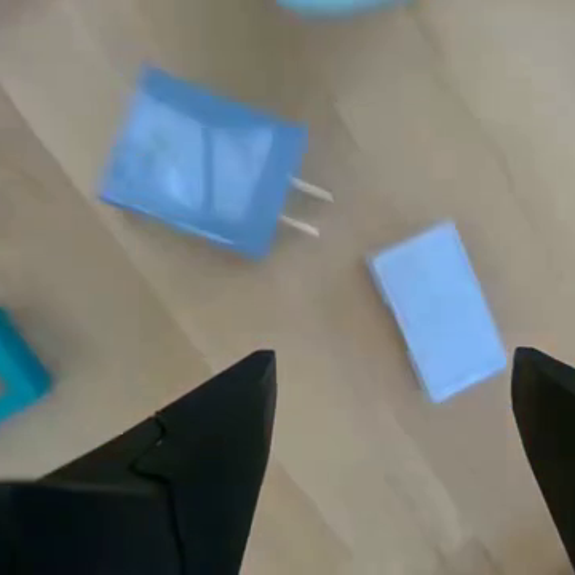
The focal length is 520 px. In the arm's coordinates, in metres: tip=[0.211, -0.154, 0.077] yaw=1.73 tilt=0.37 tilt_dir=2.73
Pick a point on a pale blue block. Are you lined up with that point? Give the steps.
Pale blue block: pixel (425, 280)
Spot straight below the gripper: (327, 320)
Offset right in the image ≈ 0.035 m
Offset up in the image ≈ 0.016 m
Image right, in the arm's axes = (cos(yaw), sin(yaw)) = (cos(1.73), sin(1.73)) = (-0.159, 0.987)
Image up, in the arm's axes = (-sin(yaw), cos(yaw)) = (-0.987, -0.159)
Move = offset right × image right + offset up × image up = 0.035 × (-0.159, 0.987) + 0.016 × (-0.987, -0.159) = (-0.021, 0.032) m
Goal = tip + move = (0.211, -0.154) + (-0.021, 0.032) = (0.190, -0.122) m
Distance to move = √((-0.021)² + 0.032²) = 0.038 m
Lined up (within 0.02 m)? 0.038 ≥ 0.02, so no
